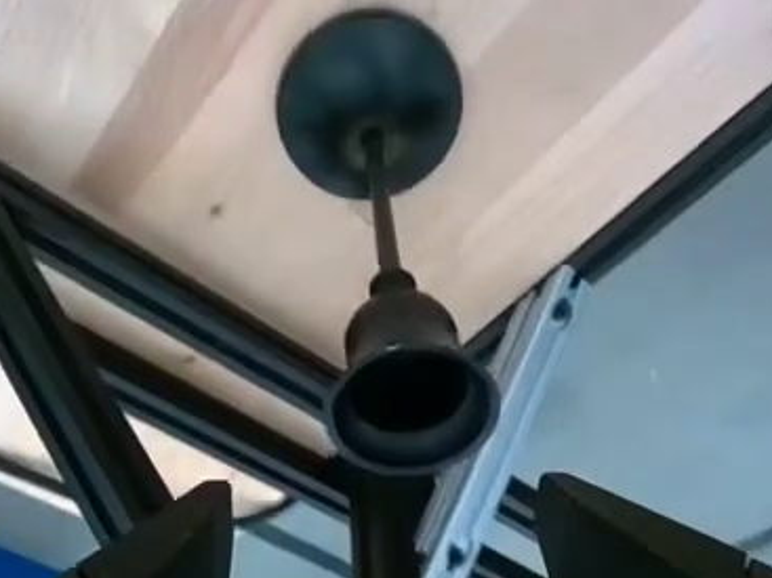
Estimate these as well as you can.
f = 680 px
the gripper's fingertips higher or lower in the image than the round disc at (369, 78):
Lower.
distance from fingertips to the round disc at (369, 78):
18.9 centimetres.
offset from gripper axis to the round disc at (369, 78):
0.8 centimetres right; 7.4 centimetres up.
